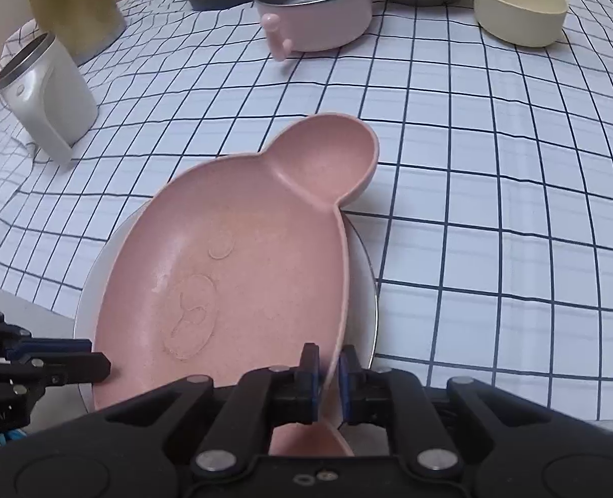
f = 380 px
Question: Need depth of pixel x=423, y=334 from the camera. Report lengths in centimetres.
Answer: 20.8

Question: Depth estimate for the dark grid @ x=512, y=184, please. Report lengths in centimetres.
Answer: 24.2

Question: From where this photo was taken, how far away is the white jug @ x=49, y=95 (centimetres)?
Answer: 30.7

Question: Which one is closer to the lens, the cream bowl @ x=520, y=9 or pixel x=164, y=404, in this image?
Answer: pixel x=164, y=404

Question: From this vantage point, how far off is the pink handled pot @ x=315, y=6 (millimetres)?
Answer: 290

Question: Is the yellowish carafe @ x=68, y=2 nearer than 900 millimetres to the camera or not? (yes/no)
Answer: yes

